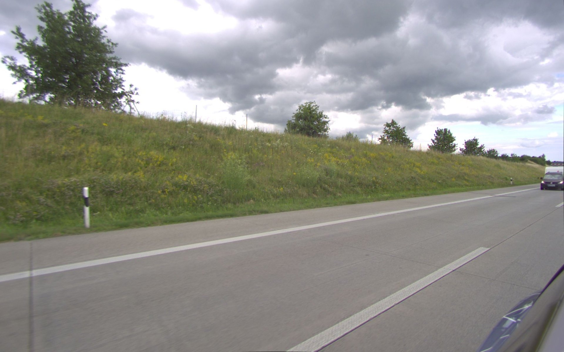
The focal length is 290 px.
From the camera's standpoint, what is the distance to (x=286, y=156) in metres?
22.5

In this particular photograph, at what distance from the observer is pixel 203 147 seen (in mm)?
18567

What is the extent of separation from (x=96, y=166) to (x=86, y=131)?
3537 mm

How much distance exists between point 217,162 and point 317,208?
7.81 m

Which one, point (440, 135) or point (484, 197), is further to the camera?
point (440, 135)

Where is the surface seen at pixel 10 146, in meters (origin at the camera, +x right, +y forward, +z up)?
(-11.04, 12.04, 1.05)

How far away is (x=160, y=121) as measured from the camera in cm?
2000

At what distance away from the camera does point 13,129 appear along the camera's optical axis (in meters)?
13.0

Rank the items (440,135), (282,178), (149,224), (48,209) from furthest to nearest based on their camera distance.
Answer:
(440,135)
(282,178)
(48,209)
(149,224)

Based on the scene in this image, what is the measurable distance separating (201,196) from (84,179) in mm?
4492

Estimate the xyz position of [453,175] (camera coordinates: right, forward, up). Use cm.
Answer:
(2225, 3694, -33)

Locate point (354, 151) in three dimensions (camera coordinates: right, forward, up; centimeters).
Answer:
(817, 3115, 219)

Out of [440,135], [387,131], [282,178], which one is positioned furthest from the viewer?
[440,135]

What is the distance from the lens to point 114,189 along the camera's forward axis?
11271mm

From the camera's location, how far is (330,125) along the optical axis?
3671cm

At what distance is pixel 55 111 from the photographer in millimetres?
15997

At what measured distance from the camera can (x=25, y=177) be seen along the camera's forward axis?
33.7ft

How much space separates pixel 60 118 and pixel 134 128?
3579mm

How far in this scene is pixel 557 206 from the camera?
43.8 ft

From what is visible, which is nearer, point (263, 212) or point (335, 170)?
point (263, 212)

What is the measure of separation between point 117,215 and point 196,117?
43.1 feet

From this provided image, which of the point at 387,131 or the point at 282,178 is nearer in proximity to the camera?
the point at 282,178

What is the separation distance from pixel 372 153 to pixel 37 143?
29002mm
